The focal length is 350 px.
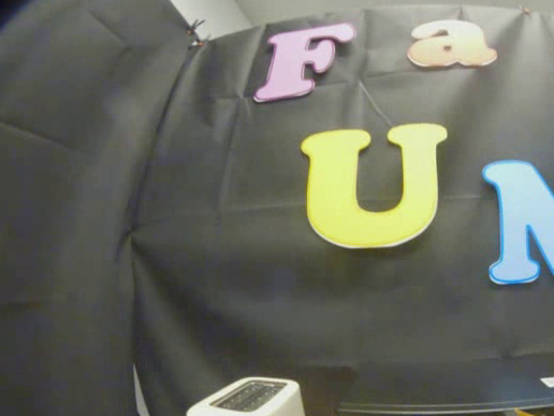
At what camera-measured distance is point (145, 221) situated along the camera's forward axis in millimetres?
980

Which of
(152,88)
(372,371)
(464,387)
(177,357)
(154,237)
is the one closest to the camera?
(464,387)

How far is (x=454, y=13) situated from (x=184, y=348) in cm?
148.2

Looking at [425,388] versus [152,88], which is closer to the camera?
[425,388]

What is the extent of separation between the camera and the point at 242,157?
3.160 ft

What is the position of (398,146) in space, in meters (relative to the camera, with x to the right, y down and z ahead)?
(0.287, -0.177, 0.797)

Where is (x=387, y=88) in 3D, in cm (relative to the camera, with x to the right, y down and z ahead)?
(27.5, -39.0, 88.8)

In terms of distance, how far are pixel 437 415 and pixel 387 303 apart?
38.9 cm

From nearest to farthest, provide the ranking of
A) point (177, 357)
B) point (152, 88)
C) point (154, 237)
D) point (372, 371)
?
point (372, 371) → point (177, 357) → point (154, 237) → point (152, 88)

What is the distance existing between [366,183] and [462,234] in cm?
26.4

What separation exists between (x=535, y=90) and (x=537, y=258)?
55.0 cm

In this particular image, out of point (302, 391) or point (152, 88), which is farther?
point (152, 88)

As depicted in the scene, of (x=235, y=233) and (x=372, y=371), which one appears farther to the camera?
(x=235, y=233)

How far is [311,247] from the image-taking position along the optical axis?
77.7 cm

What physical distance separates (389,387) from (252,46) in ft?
4.23

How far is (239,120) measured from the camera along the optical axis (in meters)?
1.03

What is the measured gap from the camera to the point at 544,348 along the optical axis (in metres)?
0.49

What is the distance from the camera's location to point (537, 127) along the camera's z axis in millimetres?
667

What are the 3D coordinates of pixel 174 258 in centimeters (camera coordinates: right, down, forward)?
(-28.9, 13.9, 91.2)

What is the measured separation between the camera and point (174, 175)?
40.27 inches

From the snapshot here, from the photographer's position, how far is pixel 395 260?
0.70 meters

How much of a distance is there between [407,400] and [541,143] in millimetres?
742

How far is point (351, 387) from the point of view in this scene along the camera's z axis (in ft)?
1.44
